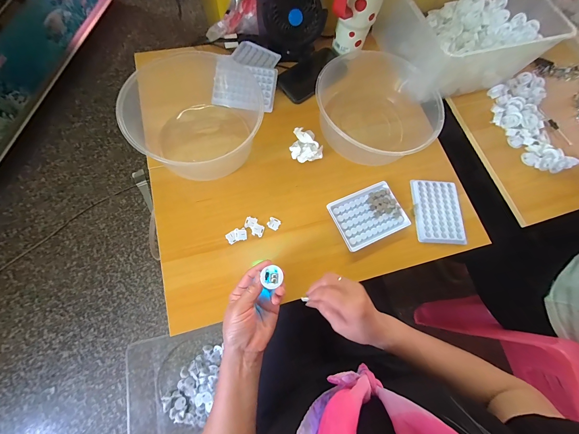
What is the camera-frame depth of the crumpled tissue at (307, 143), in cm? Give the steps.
Edge pixels: (302, 127), (302, 163)
Real size across the line of sight ≈ 7.0 cm
Apparent size = 163 - 127 = 36 px
Focal length ≈ 260 px
Depth = focal length * real size / apparent size = 260 * 7.0 / 36 = 50.6 cm
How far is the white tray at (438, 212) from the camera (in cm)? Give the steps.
Edge pixels: (438, 181), (438, 243)
Real size across the line of sight ≈ 12.0 cm
Apparent size = 243 - 181 = 62 px
Depth = focal length * real size / apparent size = 260 * 12.0 / 62 = 50.3 cm
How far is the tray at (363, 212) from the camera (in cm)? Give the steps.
Edge pixels: (338, 229), (397, 200)
Real size across the line of sight ≈ 12.3 cm
Apparent size = sqrt((397 - 338)^2 + (229 - 200)^2) = 66 px
Depth = focal length * real size / apparent size = 260 * 12.3 / 66 = 48.5 cm
